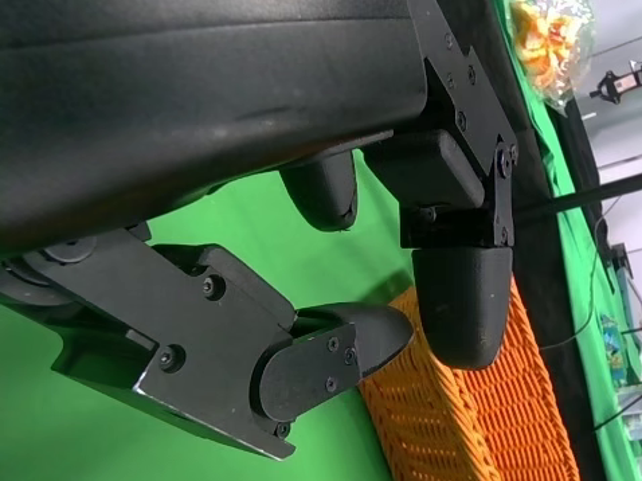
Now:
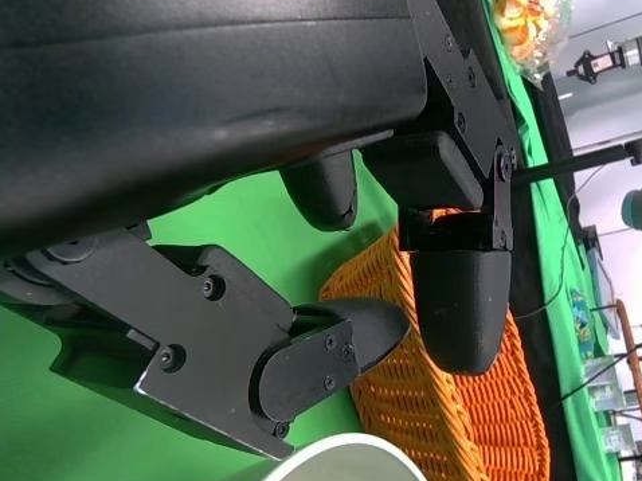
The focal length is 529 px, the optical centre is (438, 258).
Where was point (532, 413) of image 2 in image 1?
[565, 455]
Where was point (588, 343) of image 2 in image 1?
[621, 370]
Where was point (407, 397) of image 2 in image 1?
[439, 456]
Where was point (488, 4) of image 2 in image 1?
[508, 36]
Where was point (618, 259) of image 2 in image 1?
out of view
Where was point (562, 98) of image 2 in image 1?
[585, 119]
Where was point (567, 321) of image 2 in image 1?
[598, 349]
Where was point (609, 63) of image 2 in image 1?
[632, 83]
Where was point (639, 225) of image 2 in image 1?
out of view
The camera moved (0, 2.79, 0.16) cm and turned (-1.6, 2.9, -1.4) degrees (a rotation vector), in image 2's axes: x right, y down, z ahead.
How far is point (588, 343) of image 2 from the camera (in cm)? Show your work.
In image 1: (621, 370)
Lens distortion: small
Without the rotation = (621, 370) rotated by (1.6, -2.9, 1.4) degrees = (588, 357)
Parallax in y = 357 - 343 = 14 px
Pixels from centre = 357 - 258 = 99 px
Depth = (focal length * move down - pixels from centre * move ahead) / parallax = (529 * 2.79 - 99 * 0.16) / 14 = (1475.91 - 15.84) / 14 = 1460.07 / 14 = 104.3 cm
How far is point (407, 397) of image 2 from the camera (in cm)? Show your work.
In image 1: (439, 456)
Lens distortion: small
Without the rotation = (439, 456) rotated by (1.6, -2.9, 1.4) degrees = (408, 439)
Parallax in y = 439 - 397 = 42 px
Pixels from centre = 439 - 258 = 181 px
Depth = (focal length * move down - pixels from centre * move ahead) / parallax = (529 * 2.79 - 181 * 0.16) / 42 = (1475.91 - 28.96) / 42 = 1446.95 / 42 = 34.5 cm
